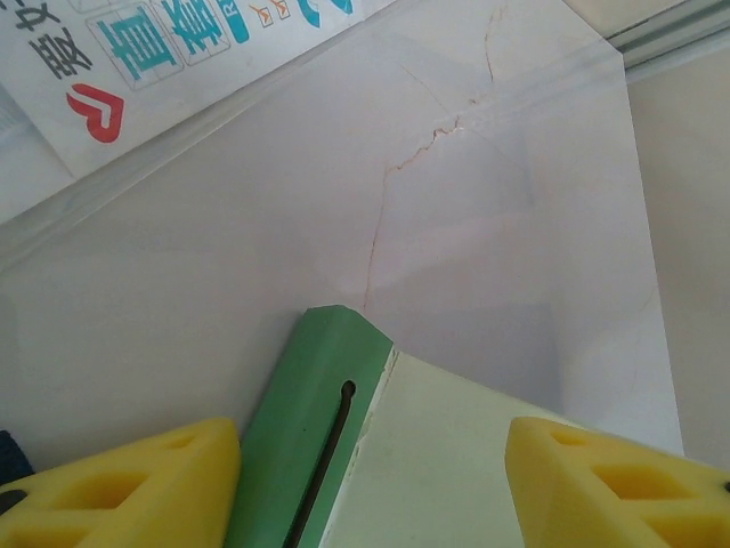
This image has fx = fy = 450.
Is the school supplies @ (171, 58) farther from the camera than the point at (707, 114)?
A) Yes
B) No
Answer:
B) No
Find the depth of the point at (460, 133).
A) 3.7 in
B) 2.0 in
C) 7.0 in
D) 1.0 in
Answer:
C) 7.0 in
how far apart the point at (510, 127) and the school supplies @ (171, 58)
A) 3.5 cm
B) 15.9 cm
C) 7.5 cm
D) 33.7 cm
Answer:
B) 15.9 cm
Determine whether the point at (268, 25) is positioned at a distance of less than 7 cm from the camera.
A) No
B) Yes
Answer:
A) No
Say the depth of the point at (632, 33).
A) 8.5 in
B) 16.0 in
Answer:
B) 16.0 in
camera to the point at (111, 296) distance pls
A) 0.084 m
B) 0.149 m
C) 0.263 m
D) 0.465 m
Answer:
A) 0.084 m
